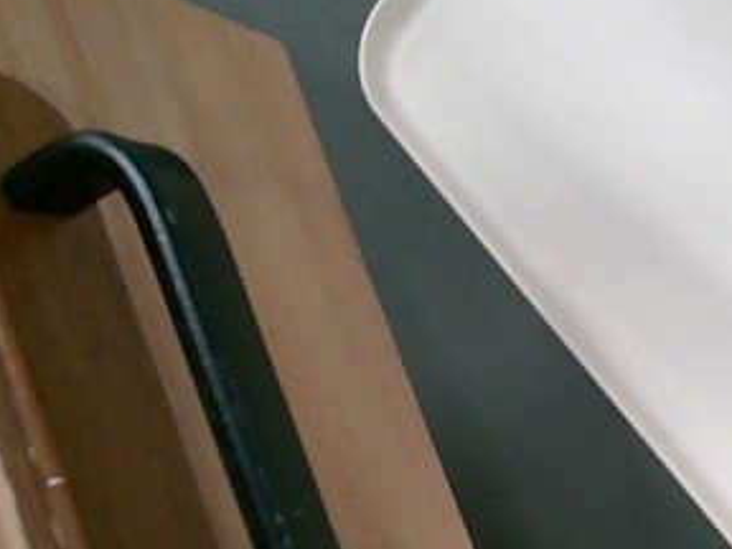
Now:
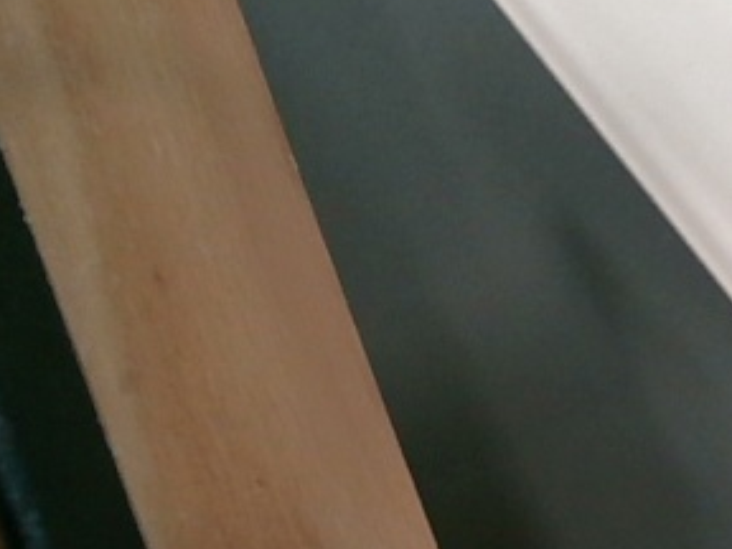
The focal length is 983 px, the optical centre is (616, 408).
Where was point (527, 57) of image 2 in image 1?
[441, 206]
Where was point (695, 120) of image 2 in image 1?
[577, 256]
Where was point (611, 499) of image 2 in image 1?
out of view
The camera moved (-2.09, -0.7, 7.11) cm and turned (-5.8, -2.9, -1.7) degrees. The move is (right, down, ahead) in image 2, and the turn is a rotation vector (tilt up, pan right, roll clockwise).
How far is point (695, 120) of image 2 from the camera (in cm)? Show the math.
In image 1: (577, 256)
Lens distortion: small
With the camera's turn undone = (577, 256) rotated by (5.8, 2.9, 1.7) degrees = (633, 152)
Shift in x = 633 - 695 = -62 px
Pixels from centre = 633 - 616 = 17 px
Depth = (focal length * move right - pixels from centre * move ahead) / shift = (983 * (-2.09) - 17 * 7.11) / (-62) = (-2054.47 - 120.87) / (-62) = -2175.34 / (-62) = 35.1 cm
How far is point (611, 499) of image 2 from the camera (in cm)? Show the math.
In image 1: out of view, so can't triangulate
Depth ~ 38.4 cm
